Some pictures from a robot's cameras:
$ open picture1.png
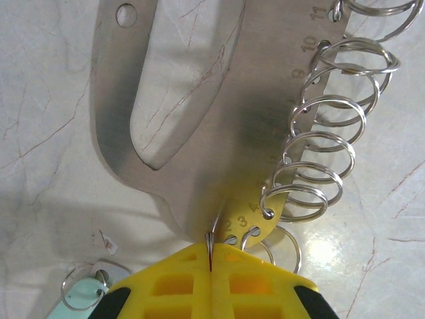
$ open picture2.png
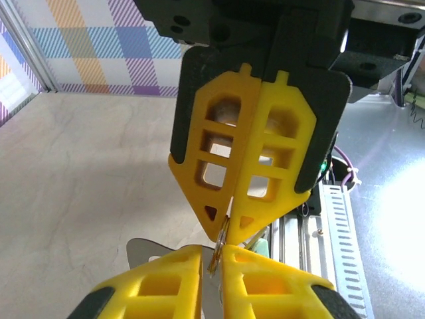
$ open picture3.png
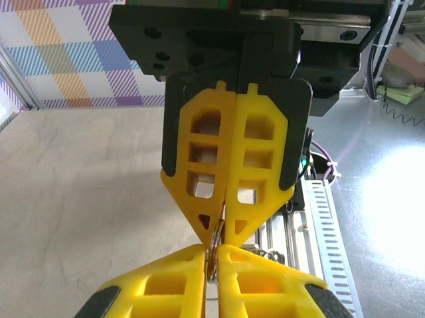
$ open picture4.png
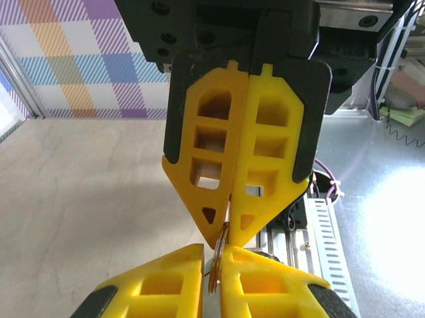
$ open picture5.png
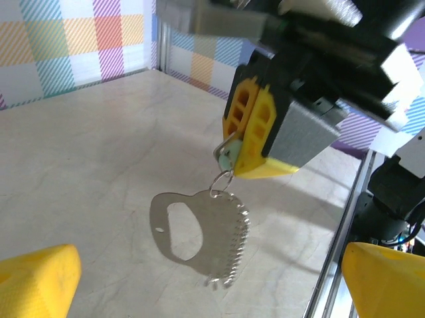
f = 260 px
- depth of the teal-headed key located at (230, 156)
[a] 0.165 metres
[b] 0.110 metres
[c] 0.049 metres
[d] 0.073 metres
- [a] 0.165 metres
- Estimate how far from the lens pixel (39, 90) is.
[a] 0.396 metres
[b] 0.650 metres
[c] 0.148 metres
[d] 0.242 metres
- [b] 0.650 metres
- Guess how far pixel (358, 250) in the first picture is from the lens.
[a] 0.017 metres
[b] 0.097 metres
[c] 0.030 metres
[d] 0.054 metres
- [b] 0.097 metres
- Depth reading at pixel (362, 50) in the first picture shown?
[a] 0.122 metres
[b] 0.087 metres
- [b] 0.087 metres
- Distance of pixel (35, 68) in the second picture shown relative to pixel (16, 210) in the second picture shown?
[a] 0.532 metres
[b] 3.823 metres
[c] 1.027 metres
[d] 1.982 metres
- [a] 0.532 metres
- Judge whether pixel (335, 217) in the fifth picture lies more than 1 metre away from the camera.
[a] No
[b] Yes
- [a] No
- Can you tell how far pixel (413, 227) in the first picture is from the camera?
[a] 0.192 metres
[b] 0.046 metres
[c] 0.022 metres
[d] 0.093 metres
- [d] 0.093 metres
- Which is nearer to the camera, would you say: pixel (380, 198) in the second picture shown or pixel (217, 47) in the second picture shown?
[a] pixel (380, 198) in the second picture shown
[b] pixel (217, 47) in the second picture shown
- [b] pixel (217, 47) in the second picture shown
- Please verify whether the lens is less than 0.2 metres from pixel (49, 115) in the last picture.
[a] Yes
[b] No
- [b] No
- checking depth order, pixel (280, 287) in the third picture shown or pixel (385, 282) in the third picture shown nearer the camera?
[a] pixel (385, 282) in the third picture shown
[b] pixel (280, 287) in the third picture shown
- [b] pixel (280, 287) in the third picture shown
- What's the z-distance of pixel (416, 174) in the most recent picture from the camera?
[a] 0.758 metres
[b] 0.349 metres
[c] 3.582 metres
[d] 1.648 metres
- [b] 0.349 metres
